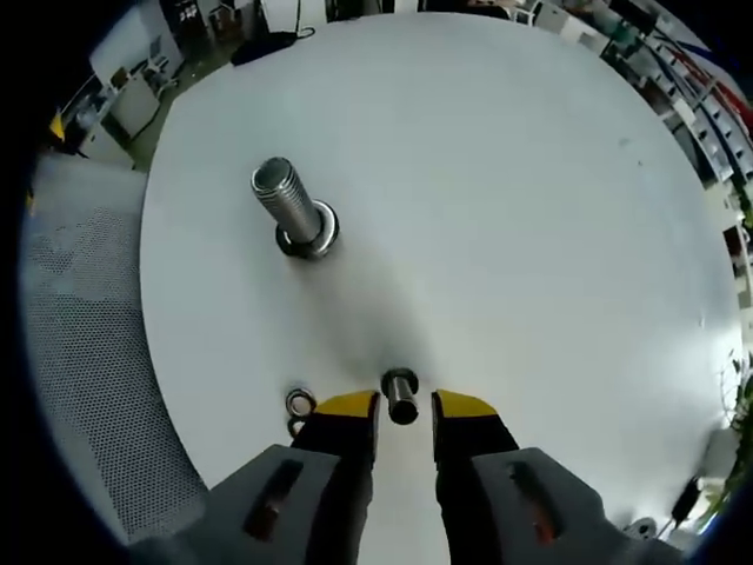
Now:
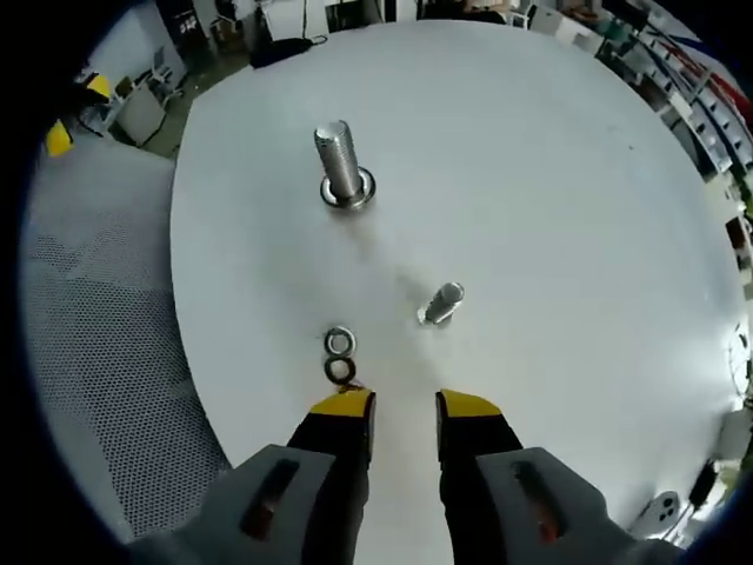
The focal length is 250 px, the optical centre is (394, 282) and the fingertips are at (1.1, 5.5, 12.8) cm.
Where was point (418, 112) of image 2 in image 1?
[407, 118]
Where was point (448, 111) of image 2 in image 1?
[443, 116]
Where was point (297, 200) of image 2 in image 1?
[262, 232]
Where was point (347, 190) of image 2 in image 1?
[304, 236]
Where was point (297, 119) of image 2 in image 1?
[273, 124]
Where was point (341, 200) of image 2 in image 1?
[299, 247]
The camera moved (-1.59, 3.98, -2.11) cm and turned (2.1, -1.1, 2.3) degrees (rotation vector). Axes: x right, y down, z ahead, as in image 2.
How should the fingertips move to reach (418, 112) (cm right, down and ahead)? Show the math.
In image 1: (407, 118)
Lens distortion: too large to triangulate
Depth ~ 19.8 cm
Right of the camera ~ 2.2 cm
Down from the camera ~ -16.3 cm
From the fingertips = (right, down, depth) - fingertips = (2.2, -16.3, 19.8) - (1.1, 5.5, 12.8) = (1.1, -21.8, 7.0) cm
Between the fingers? no
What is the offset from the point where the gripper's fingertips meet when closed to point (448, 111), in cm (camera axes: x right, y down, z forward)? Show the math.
In image 1: (443, 116)
Lens distortion: too large to triangulate
Depth ~ 19.9 cm
Right of the camera ~ 5.3 cm
Down from the camera ~ -16.9 cm
From the fingertips = (right, down, depth) - fingertips = (5.3, -16.9, 19.9) - (1.1, 5.5, 12.8) = (4.2, -22.4, 7.1) cm
Between the fingers? no
